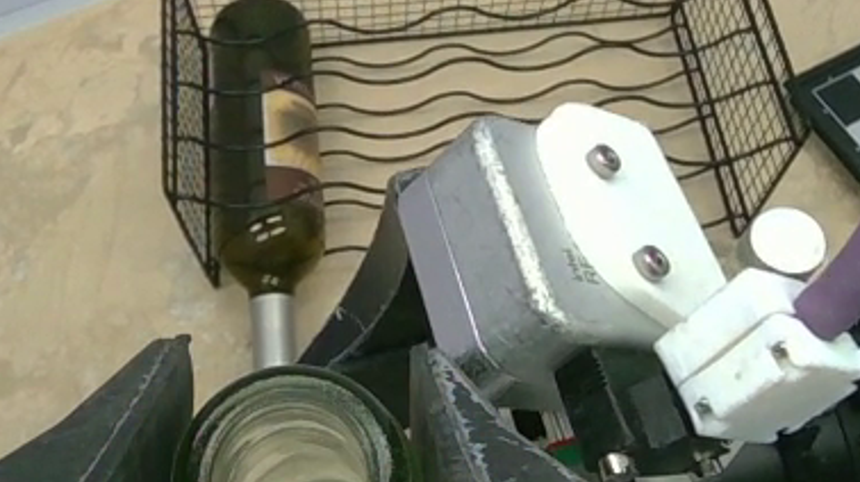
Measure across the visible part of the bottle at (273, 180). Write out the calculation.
Physical size ≈ 6.9 cm
Edges: (213, 184), (319, 177)
Size in the image = √((319 - 213)² + (184 - 177)²) = 106 px
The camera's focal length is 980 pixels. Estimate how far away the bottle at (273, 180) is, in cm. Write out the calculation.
Distance from the camera = focal length · physical size / size in the image = 980 · 6.9 / 106 = 63.8 cm
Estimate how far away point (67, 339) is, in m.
0.663
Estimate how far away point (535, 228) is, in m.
0.149
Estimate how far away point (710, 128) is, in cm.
72.1
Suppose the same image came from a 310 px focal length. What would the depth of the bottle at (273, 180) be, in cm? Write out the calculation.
Distance from the camera = focal length · physical size / size in the image = 310 · 6.9 / 106 = 20.2 cm
